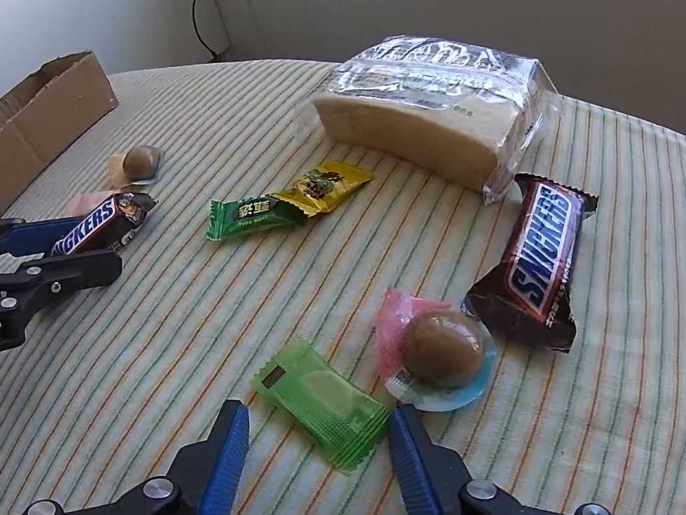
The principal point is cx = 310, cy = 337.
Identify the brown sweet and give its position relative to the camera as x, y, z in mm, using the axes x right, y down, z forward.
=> (40, 11, 119)
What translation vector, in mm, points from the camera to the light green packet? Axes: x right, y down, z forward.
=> (3, 29, 127)
